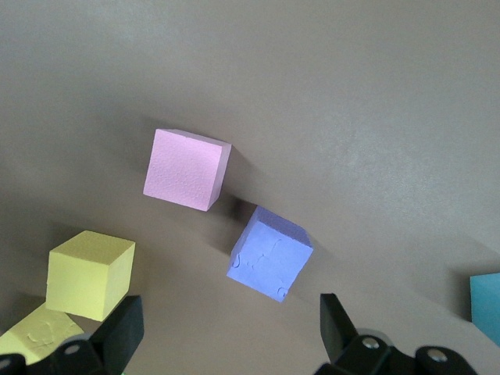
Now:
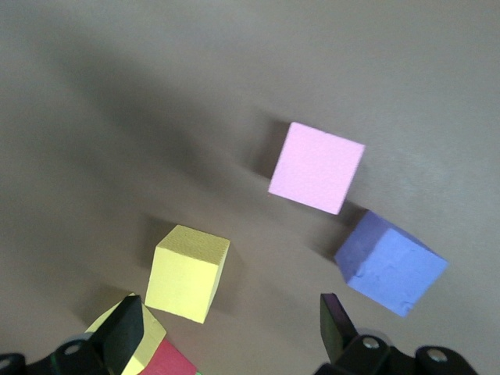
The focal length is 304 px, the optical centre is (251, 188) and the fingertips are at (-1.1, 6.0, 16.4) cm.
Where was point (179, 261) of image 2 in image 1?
[73, 264]
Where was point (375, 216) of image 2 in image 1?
[257, 210]
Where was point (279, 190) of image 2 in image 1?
[153, 192]
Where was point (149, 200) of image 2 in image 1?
[55, 208]
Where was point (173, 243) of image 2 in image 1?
[70, 247]
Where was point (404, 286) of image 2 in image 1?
[277, 273]
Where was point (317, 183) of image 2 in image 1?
[186, 183]
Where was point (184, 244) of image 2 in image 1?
[83, 247]
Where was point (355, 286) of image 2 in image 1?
[234, 276]
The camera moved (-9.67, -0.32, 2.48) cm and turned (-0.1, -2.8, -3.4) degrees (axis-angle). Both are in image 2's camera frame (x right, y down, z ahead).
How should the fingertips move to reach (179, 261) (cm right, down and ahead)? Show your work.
Match in image 1: (73, 264)
Lens distortion: small
Without the rotation = (73, 264) rotated by (0.1, 2.8, 3.4) degrees = (88, 251)
Shift in x = 88 - 179 = -91 px
Pixels from centre = 88 - 251 = -163 px
Depth = (focal length * move right - pixels from centre * move ahead) / shift = (304 * (-9.67) - (-163) * 2.48) / (-91) = (-2939.68 - (-404.24)) / (-91) = -2535.44 / (-91) = 27.9 cm
Right of the camera = (x - centre x) * depth / focal length = (179 - 251) * 27.9 / 304 = -6.6 cm
Down from the camera = (y - centre y) * depth / focal length = (261 - 188) * 27.9 / 304 = 6.7 cm
Offset = (right, down, depth) - fingertips = (-6.6, 6.7, 27.9) - (-1.1, 6.0, 16.4) = (-5.5, 0.7, 11.5) cm
Would closing now pinch that exact spot? no
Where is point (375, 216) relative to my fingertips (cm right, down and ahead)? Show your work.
Match in image 1: (257, 210)
Lens distortion: small
Without the rotation = (257, 210) rotated by (0.1, 2.8, 3.4) degrees = (271, 210)
Shift in x = 271 - 375 = -104 px
Pixels from centre = 271 - 251 = 20 px
Depth = (focal length * move right - pixels from centre * move ahead) / shift = (304 * (-9.67) - 20 * 2.48) / (-104) = (-2939.68 - 49.6) / (-104) = -2989.28 / (-104) = 28.7 cm
Right of the camera = (x - centre x) * depth / focal length = (375 - 251) * 28.7 / 304 = 11.7 cm
Down from the camera = (y - centre y) * depth / focal length = (216 - 188) * 28.7 / 304 = 2.6 cm
Offset = (right, down, depth) - fingertips = (11.7, 2.6, 28.7) - (-1.1, 6.0, 16.4) = (12.8, -3.4, 12.3) cm
Would closing now pinch that exact spot? no
